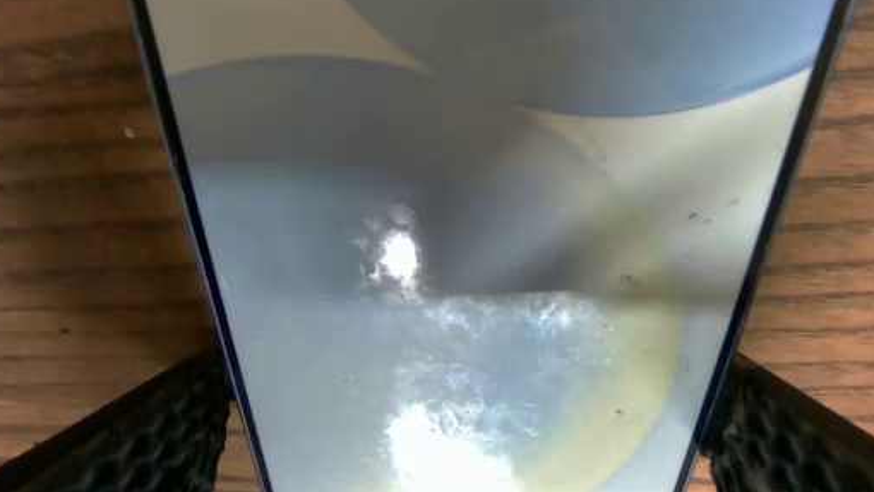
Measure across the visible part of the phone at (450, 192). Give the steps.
Actual span ≈ 7.4 cm
Edges: (182, 192), (785, 192)
Apparent span = 785 − 182 = 603 px
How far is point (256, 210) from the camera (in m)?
0.070
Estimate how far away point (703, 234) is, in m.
0.070
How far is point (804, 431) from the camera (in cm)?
7.1
